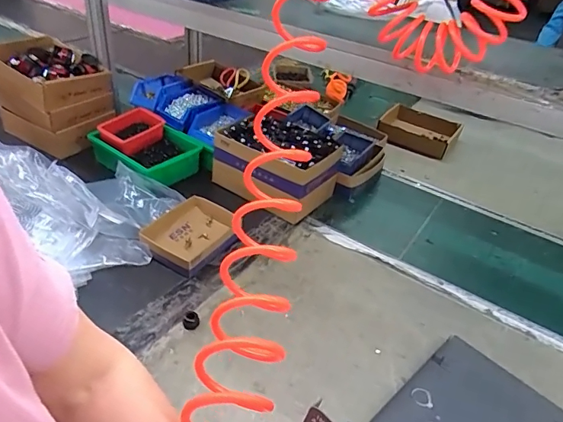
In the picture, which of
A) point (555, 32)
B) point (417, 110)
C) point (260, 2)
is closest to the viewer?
point (260, 2)

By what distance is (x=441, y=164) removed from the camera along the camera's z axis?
125.1cm

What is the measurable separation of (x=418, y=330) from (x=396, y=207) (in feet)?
1.194

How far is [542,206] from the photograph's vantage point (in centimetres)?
108.7

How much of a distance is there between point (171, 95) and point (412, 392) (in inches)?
36.72

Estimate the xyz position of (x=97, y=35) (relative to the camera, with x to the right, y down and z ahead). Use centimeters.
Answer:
(-45.3, -43.3, 105.1)

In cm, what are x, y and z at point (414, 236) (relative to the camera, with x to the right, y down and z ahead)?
(28.6, 5.5, 96.2)

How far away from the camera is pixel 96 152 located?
42.57 inches

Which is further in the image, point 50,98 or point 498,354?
point 50,98

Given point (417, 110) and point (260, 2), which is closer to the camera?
point (260, 2)

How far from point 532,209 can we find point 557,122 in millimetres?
493

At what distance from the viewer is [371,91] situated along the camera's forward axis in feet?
5.069

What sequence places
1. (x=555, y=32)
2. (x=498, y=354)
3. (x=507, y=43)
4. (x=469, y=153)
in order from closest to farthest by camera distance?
(x=498, y=354)
(x=507, y=43)
(x=469, y=153)
(x=555, y=32)

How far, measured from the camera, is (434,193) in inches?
44.92

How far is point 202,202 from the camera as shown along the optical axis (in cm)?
94.2

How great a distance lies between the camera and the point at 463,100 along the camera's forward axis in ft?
2.301

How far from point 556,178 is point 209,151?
35.87 inches

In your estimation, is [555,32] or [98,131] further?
[555,32]

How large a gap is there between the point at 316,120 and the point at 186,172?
1.224 feet

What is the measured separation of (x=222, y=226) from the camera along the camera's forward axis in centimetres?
93.4

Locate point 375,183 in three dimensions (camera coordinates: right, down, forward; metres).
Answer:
(0.236, -0.071, 1.118)

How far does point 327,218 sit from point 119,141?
0.527m

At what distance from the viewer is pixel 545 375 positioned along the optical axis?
2.368 ft
